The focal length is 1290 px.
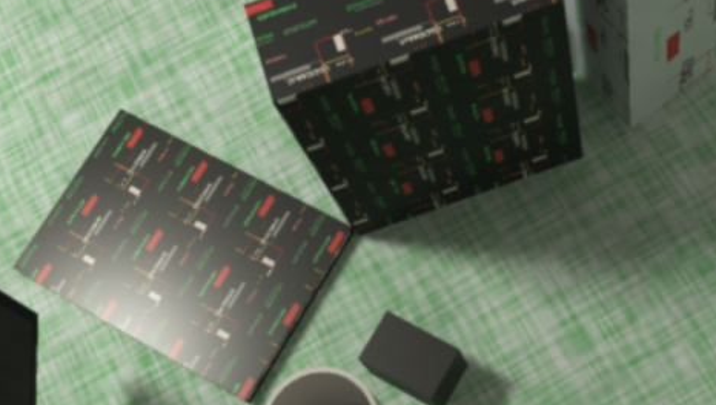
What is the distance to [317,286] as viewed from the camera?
2.854ft

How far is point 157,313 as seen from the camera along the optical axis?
877mm

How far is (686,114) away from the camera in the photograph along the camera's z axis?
2.825ft

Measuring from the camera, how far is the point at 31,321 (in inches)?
31.67

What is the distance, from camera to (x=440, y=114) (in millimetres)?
748

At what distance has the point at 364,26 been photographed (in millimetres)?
688

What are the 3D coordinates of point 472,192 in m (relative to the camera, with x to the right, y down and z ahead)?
(0.077, -0.007, 0.865)

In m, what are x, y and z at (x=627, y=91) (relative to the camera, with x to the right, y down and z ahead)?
(0.172, -0.071, 0.815)

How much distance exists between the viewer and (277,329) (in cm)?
85.5

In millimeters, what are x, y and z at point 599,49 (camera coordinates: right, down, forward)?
(153, -97, 811)

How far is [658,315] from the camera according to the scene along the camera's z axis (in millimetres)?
817

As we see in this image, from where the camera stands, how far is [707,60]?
0.852 metres
